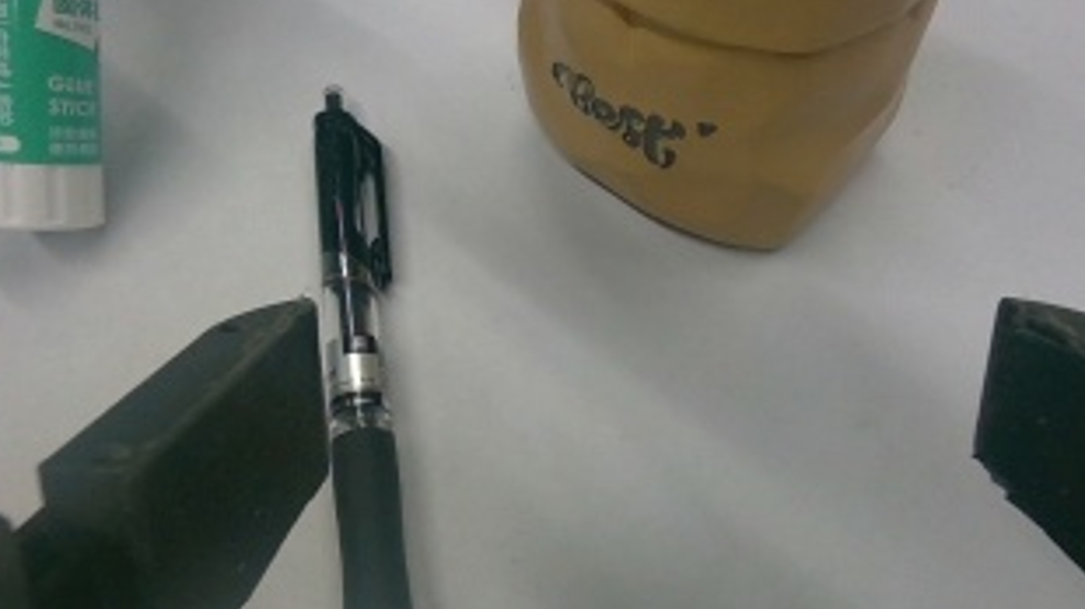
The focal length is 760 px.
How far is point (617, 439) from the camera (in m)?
0.147
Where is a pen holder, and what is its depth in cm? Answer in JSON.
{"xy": [715, 96], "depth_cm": 12.8}
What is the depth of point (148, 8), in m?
0.227
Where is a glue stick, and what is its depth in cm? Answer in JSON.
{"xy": [26, 47], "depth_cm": 15.9}
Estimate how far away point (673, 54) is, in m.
0.126
